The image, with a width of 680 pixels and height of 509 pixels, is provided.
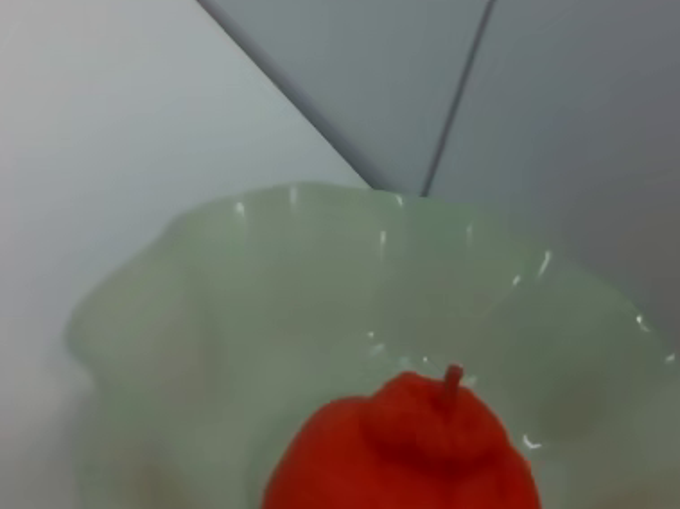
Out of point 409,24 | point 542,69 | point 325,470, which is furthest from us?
point 409,24

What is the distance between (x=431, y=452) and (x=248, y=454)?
0.285 feet

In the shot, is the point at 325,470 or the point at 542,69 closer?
the point at 325,470

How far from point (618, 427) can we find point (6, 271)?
0.789ft

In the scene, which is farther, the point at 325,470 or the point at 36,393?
the point at 36,393

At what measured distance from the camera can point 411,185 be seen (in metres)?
0.521

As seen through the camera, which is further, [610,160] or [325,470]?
[610,160]

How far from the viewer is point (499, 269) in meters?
0.430

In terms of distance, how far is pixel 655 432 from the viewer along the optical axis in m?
0.378

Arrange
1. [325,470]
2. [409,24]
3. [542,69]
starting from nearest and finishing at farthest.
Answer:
[325,470] → [542,69] → [409,24]

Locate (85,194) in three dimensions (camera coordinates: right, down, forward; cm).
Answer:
(-11.1, -2.7, 48.6)

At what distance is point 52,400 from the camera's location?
39.1cm

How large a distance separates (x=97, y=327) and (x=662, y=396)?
0.643ft

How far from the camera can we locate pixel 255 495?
1.208ft

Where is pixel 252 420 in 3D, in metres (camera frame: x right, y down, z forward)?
(-0.031, 0.059, 0.396)

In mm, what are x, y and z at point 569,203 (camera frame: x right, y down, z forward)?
(93, -21, 436)

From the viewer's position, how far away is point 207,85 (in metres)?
0.582

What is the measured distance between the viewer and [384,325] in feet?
1.428

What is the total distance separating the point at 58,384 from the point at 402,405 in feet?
0.456

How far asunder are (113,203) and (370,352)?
0.450 ft

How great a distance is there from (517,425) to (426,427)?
0.350 ft

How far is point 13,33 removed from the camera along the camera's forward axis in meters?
0.578

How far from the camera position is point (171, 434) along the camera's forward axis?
1.175 ft
